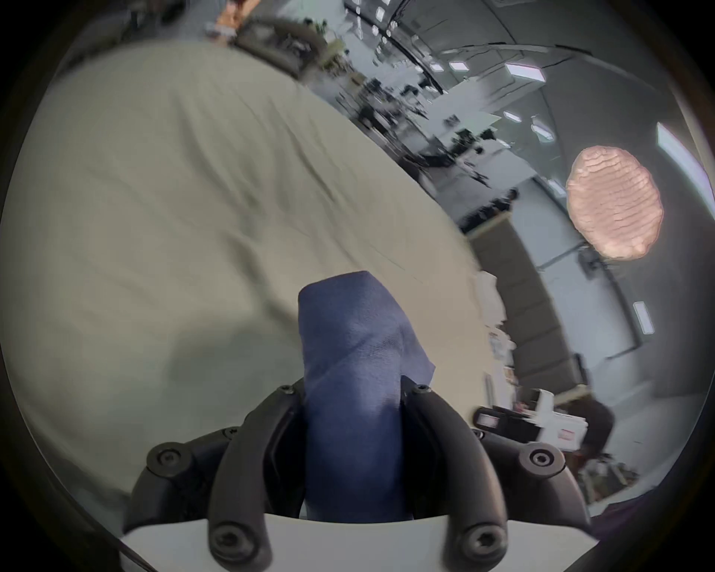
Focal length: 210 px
Tell me which of pixel [365, 112] and pixel [312, 105] is more distant from the lens.
=> pixel [365, 112]
camera to pixel [256, 343] distance pls
=> 17.3 cm
Tell me how far into the scene pixel [376, 454] sits, measured from the camera.
=> 6.3 cm
What's the depth of pixel [284, 247] in this frame?
=> 24.1 cm
Pixel [361, 187]: more than 20 cm from the lens or not? (yes/no)
=> yes
the depth at pixel [531, 386]?
=> 74.5 cm
How far does pixel [312, 105] sit from pixel [284, 247]?
=> 66.9 cm
